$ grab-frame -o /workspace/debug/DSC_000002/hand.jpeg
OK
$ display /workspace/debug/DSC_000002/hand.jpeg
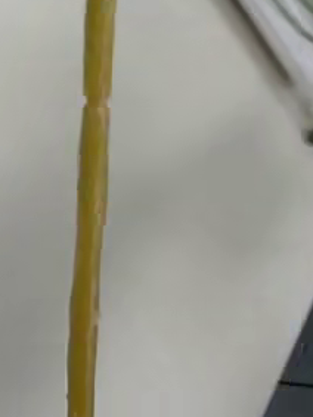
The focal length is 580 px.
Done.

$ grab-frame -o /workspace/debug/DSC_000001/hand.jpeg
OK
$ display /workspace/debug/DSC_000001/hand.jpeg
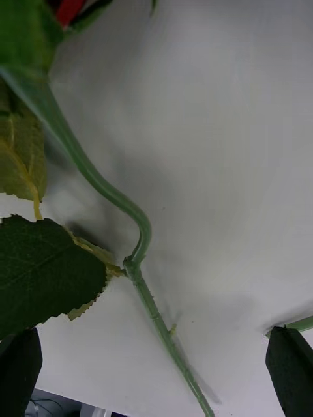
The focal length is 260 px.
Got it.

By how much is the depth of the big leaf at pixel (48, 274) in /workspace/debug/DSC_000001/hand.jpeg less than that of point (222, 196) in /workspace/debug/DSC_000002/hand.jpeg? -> 600 mm.
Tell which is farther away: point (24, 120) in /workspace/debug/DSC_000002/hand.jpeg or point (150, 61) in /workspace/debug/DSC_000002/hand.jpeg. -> Point (150, 61) in /workspace/debug/DSC_000002/hand.jpeg.
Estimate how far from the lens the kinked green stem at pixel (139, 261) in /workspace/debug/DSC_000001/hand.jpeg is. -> About 123 mm.
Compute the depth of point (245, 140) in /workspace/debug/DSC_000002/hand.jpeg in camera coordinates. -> About 740 mm.
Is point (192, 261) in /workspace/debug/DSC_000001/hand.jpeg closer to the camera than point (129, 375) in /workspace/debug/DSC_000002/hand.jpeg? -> Yes.
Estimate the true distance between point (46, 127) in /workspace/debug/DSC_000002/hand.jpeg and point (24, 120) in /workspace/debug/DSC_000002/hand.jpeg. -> About 23 mm.
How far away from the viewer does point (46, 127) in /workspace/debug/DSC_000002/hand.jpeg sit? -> About 518 mm.
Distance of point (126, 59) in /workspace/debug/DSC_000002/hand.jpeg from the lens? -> About 626 mm.
